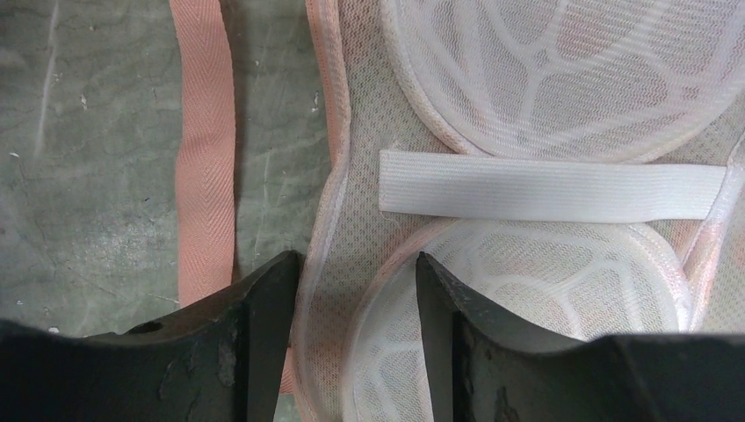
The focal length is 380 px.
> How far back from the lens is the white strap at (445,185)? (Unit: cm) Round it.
14 centimetres.
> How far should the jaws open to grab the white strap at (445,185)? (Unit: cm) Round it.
2 centimetres.
